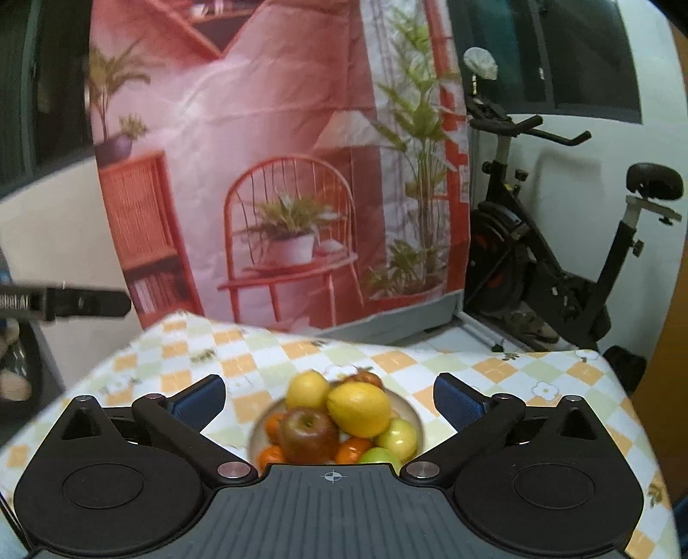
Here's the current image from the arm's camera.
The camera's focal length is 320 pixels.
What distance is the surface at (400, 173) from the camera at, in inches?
Along the camera's viewing axis, the surface at (400, 173) is 39.8 inches out.
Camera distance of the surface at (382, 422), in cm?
The camera is separated from the surface at (382, 422) by 29.7 centimetres.
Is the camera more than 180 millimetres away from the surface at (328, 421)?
yes
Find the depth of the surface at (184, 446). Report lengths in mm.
The depth of the surface at (184, 446) is 63 millimetres.
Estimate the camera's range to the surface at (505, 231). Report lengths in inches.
The surface at (505, 231) appears at a camera distance of 43.1 inches.
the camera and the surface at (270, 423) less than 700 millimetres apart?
yes
